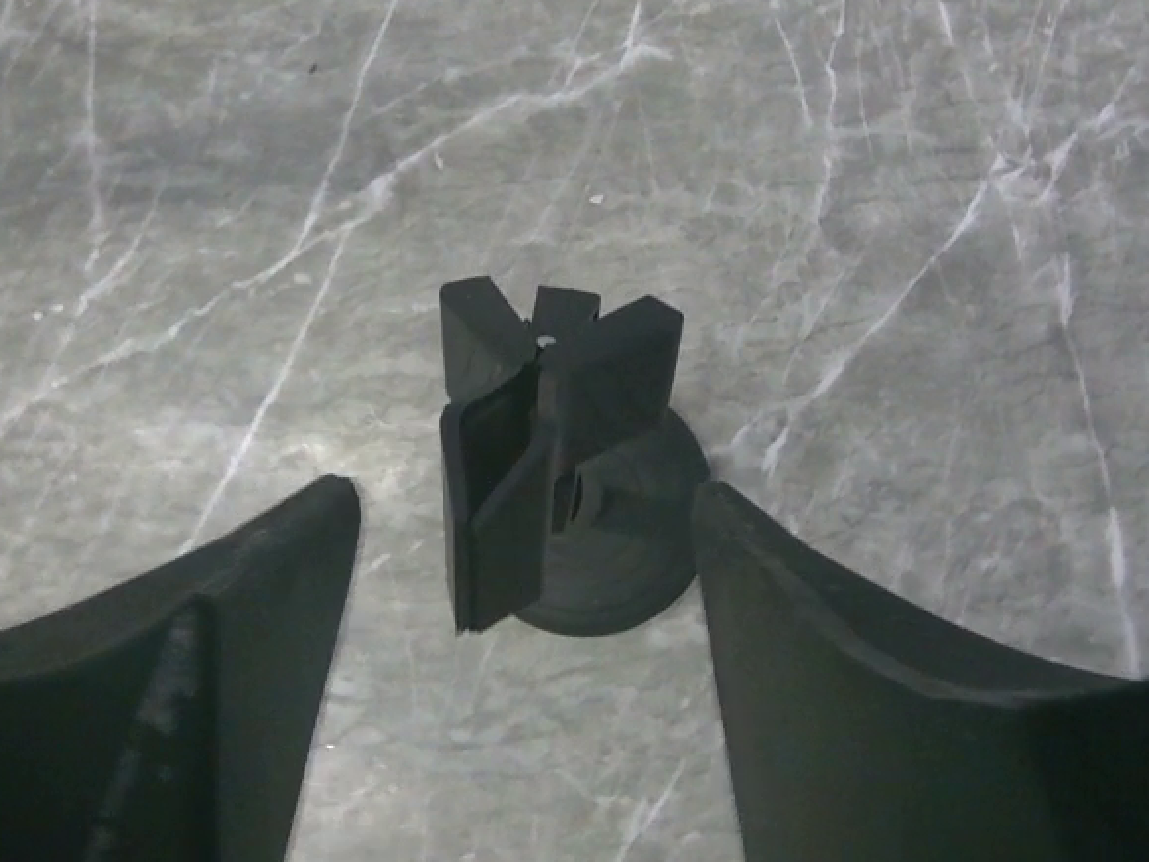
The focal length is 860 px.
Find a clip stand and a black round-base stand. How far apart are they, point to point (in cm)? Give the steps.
Clip stand: pixel (570, 373), depth: about 15.8 cm
Black round-base stand: pixel (621, 555), depth: about 35.3 cm
Difference in the image plane: about 7.6 cm
Depth difference = 35.3 - 15.8 = 19.5 cm
Straight-line distance = sqrt(difference in the image plane^2 + depth difference^2) = sqrt(7.6^2 + 19.5^2) = 20.9 cm
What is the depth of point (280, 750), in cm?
10.3
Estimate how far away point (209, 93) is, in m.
0.420
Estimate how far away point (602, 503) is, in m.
0.346
